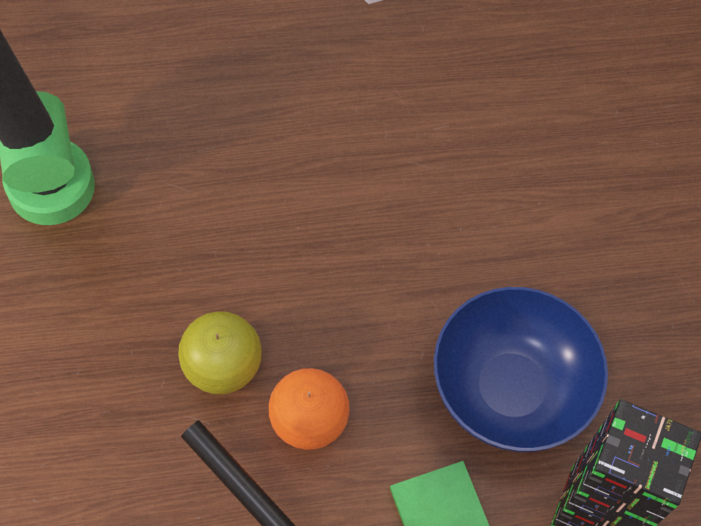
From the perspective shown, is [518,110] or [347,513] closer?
[347,513]

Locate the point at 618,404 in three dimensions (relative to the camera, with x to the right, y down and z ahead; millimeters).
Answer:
(223, 117, 1008)

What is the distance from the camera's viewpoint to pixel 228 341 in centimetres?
116.3

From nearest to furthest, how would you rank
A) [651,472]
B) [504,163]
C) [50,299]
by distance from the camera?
1. [651,472]
2. [50,299]
3. [504,163]

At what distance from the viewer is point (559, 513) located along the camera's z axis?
3.700 feet

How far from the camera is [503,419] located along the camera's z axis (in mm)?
1211

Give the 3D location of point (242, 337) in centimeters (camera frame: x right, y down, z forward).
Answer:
(-10.4, 7.2, 117.1)

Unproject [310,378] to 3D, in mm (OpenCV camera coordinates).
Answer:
(-38, 110, 1156)

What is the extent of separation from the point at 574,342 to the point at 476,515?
0.202 metres

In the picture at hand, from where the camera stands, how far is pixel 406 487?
1174 mm

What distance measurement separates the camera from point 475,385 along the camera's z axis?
1226 millimetres

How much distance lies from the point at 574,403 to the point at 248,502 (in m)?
0.350

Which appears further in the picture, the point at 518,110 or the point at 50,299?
the point at 518,110

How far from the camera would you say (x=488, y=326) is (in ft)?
4.066

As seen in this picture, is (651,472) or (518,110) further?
(518,110)

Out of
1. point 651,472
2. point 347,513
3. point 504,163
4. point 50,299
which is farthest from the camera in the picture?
point 504,163

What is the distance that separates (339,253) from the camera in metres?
1.290

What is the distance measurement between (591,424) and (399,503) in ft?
0.699

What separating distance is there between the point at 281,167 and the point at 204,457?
0.384 m

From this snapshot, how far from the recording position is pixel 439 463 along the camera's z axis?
1.194 metres

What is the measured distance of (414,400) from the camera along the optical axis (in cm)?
122.2

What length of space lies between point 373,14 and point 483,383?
0.470 m

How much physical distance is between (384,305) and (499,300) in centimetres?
12.2
